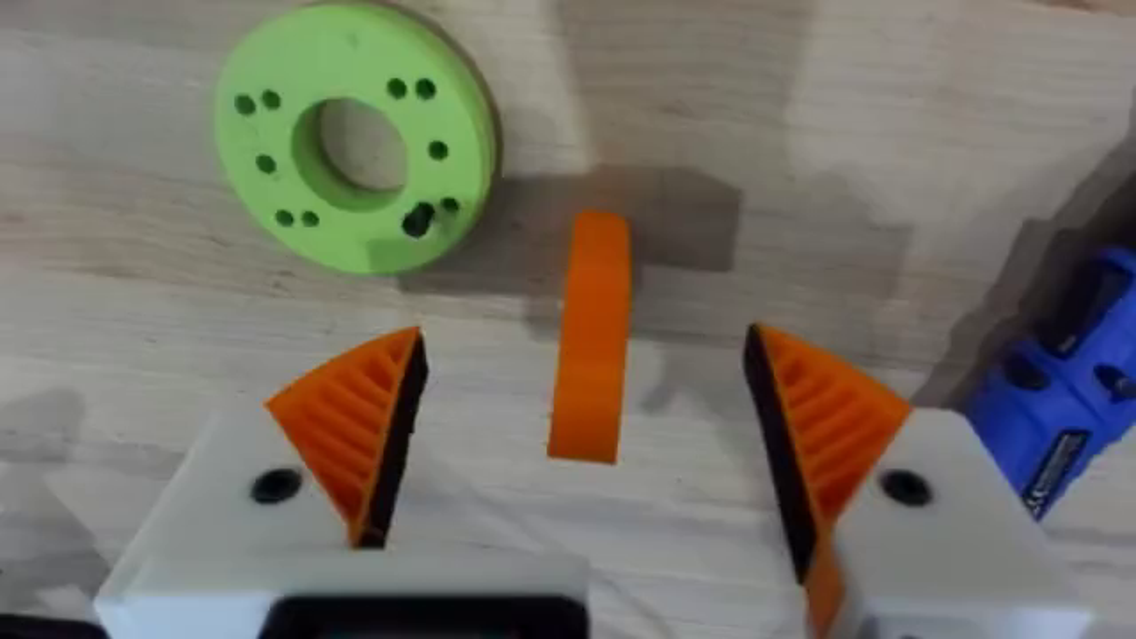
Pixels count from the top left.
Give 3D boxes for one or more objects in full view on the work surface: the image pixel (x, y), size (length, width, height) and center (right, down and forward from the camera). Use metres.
orange plastic block: [595, 325], [0.041, 0.019, 0.087], [0.008, -0.002, 0.207] m
green plastic ring: [270, 94], [0.088, 0.083, 0.029], [-0.068, -0.057, 0.212] m

